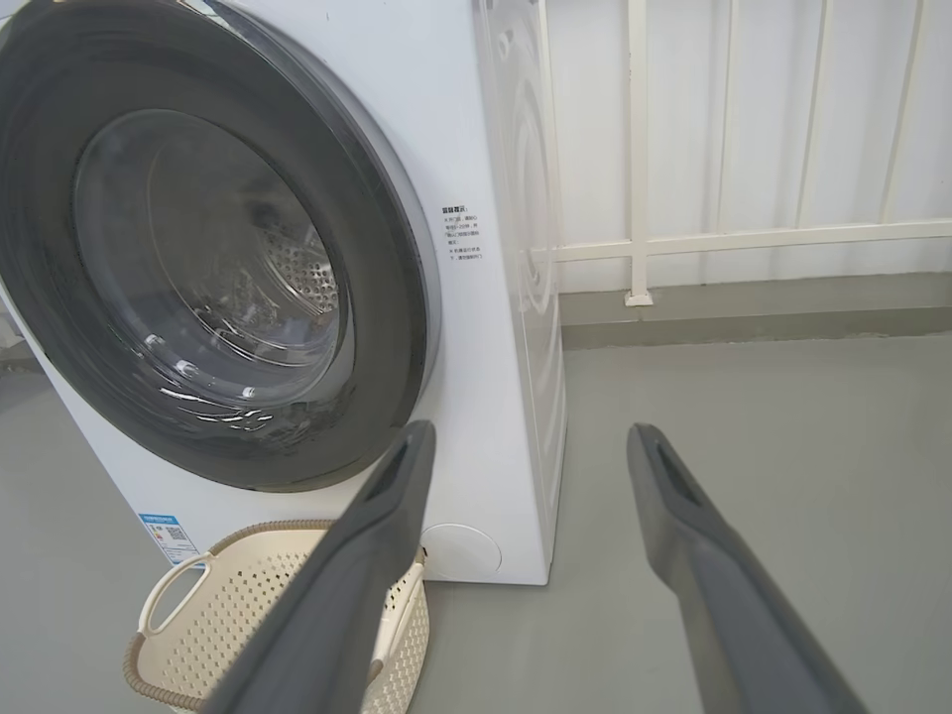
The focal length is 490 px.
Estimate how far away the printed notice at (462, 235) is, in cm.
40.2
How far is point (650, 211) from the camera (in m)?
1.17
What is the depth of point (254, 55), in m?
0.33
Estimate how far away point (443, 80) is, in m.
0.36
